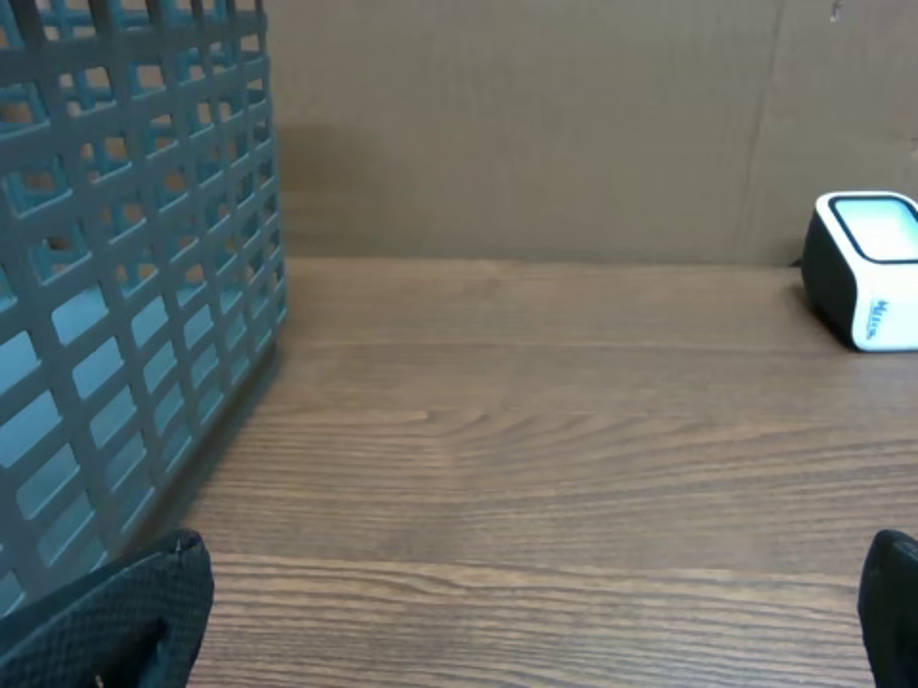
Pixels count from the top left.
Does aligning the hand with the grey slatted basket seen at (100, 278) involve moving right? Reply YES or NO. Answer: NO
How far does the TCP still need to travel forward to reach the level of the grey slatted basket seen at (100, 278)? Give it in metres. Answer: 0.142
